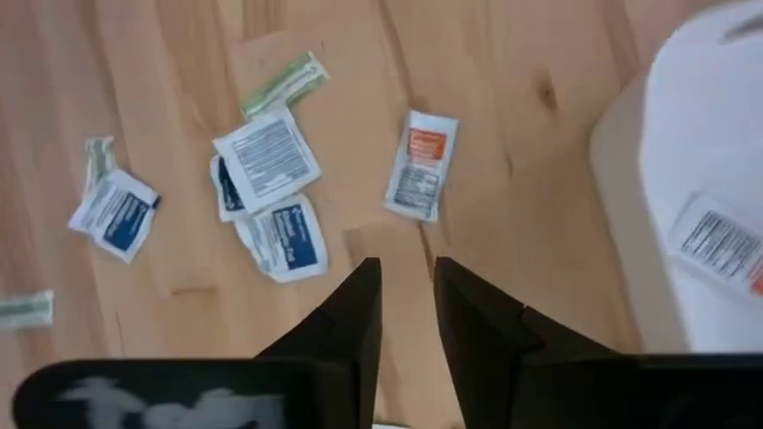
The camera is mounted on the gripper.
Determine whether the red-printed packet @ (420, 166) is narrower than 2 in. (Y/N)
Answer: Y
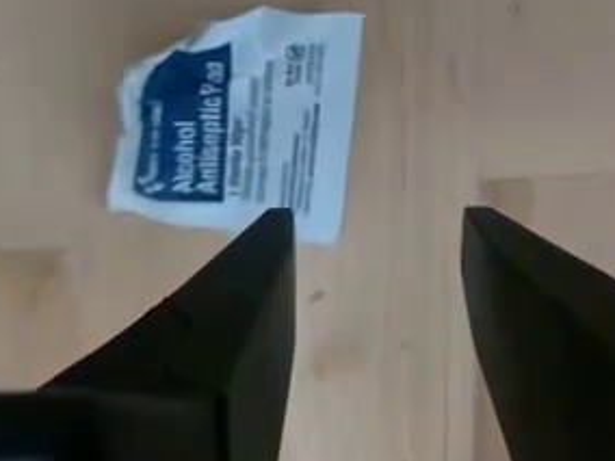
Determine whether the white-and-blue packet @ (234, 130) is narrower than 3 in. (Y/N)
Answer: Y
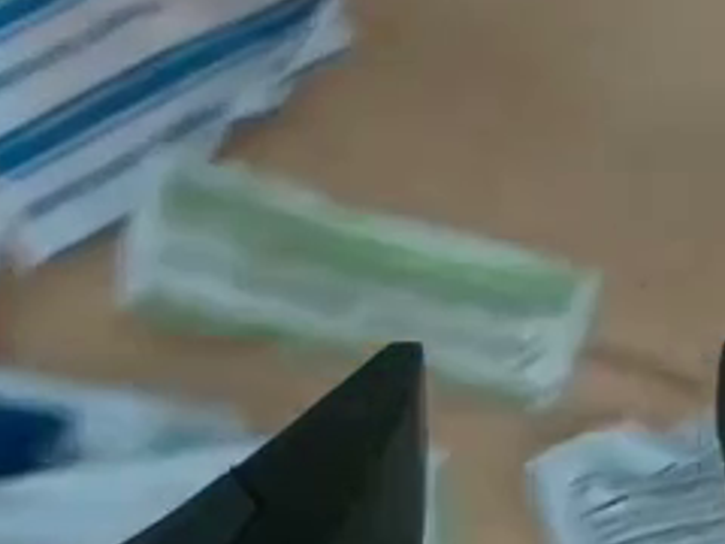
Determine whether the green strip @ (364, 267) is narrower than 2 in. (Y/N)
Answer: Y
